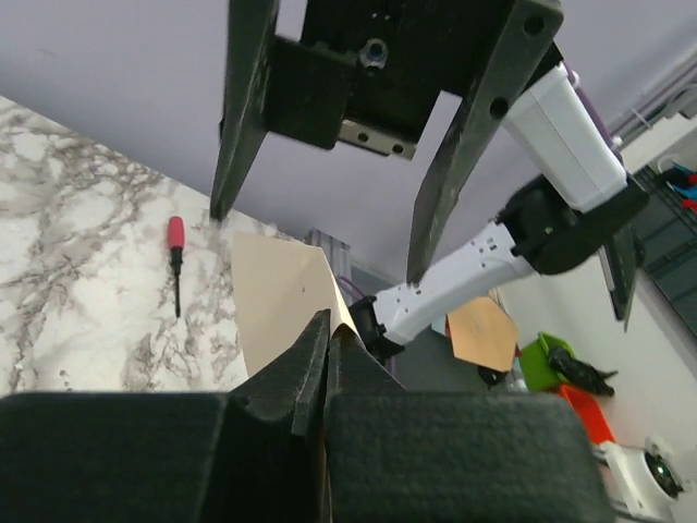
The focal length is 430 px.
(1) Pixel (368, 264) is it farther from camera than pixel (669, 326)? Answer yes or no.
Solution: no
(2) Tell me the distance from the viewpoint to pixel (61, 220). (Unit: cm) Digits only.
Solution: 53.8
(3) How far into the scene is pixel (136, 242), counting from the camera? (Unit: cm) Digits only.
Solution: 58.9
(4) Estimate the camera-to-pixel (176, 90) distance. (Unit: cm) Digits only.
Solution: 64.1
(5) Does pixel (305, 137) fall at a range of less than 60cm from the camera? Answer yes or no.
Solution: yes
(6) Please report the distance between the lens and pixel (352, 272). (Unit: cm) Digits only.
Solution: 85.4
